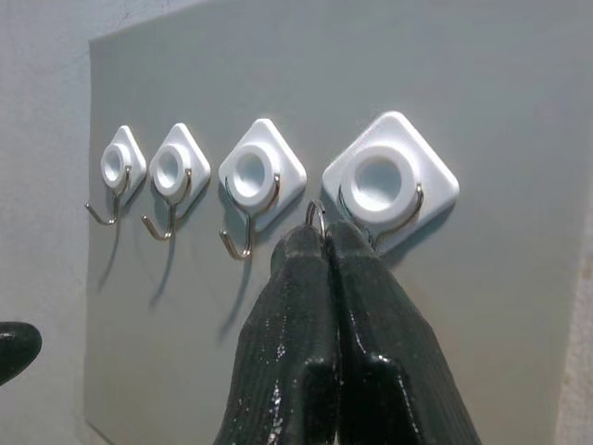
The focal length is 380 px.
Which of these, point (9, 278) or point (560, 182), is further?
point (9, 278)

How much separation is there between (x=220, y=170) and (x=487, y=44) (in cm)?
11.8

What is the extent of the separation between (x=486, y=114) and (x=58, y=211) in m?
0.316

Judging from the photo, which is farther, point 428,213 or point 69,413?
point 69,413

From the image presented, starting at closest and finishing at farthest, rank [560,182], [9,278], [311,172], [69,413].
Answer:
[560,182] → [311,172] → [69,413] → [9,278]

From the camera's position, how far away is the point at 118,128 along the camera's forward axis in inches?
9.42

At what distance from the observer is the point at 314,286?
0.227 feet

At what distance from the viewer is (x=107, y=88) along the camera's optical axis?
248mm

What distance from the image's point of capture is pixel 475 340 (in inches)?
4.49

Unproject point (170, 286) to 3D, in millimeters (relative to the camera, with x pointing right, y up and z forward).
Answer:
(-71, -39, 211)

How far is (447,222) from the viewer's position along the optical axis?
0.389 ft

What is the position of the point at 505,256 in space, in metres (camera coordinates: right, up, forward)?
(0.060, -0.011, 0.109)

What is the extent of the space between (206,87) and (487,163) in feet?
0.445

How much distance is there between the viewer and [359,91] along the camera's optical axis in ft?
0.447

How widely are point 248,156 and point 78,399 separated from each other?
0.796 feet

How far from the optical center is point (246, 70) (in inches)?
6.68

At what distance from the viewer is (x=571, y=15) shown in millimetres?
98
